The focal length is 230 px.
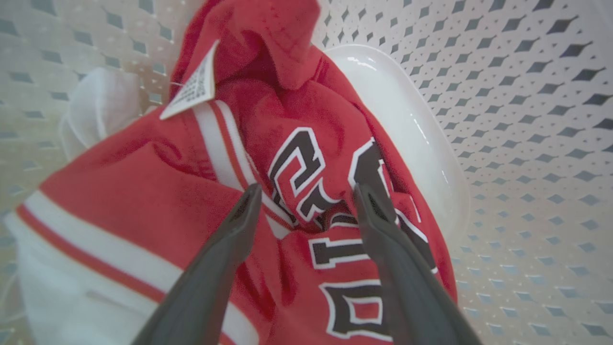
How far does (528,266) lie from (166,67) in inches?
8.68

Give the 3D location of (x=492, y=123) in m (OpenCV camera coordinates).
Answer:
(0.113, -0.036, 0.138)

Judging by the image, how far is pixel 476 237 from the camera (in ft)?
0.499

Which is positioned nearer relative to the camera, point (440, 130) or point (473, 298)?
point (473, 298)

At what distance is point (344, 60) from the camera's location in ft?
0.551

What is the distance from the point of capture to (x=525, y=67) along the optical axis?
0.365ft

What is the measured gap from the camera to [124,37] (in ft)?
0.296

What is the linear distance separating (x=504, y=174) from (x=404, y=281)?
0.417ft

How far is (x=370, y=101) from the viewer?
0.570 feet

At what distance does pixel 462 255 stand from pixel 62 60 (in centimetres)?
23.1

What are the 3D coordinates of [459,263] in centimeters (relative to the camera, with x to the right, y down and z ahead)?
(10.1, 5.4, 15.1)

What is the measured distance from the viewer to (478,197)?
0.159 meters

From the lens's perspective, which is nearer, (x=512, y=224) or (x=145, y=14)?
(x=145, y=14)

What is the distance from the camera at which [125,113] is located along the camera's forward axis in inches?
4.33

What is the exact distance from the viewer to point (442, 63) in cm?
14.3

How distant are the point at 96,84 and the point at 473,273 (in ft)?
0.732

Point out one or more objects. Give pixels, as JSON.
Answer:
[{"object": "white tag", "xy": [191, 88]}]

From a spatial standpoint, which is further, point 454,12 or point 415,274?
point 454,12
